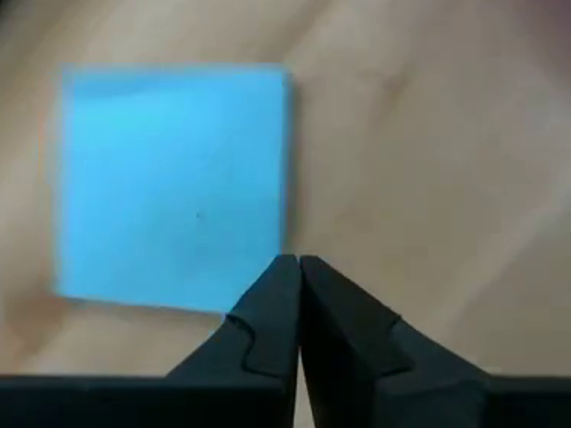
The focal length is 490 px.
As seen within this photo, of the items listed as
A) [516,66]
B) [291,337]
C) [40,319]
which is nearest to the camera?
[291,337]

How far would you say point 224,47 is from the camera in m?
0.154

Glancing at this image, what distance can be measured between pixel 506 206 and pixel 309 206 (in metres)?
0.054

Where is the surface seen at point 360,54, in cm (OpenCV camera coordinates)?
(2.2, -4.7, 14.6)

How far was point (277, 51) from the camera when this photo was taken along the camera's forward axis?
0.151m

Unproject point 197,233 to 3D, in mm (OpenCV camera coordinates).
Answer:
(-28, 6, 153)

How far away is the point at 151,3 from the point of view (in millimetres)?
159

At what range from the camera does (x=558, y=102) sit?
13.5 cm

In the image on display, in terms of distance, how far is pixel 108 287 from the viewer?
0.523 feet

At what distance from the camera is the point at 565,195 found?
0.135 m

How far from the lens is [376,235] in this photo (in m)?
0.144

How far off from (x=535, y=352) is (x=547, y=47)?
82mm

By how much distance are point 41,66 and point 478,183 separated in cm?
14.8

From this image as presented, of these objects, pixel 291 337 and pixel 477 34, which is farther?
pixel 477 34

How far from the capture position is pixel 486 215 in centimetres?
13.9

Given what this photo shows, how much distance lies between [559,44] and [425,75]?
0.035 m

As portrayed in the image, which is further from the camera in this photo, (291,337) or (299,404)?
(299,404)

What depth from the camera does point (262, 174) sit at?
149 mm

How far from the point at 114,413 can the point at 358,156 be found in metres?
0.120

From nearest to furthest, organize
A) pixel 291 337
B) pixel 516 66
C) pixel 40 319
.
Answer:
pixel 291 337 < pixel 516 66 < pixel 40 319

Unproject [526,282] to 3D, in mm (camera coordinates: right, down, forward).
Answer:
(65, 18, 137)

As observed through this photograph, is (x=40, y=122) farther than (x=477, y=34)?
Yes

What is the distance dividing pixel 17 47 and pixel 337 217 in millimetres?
128
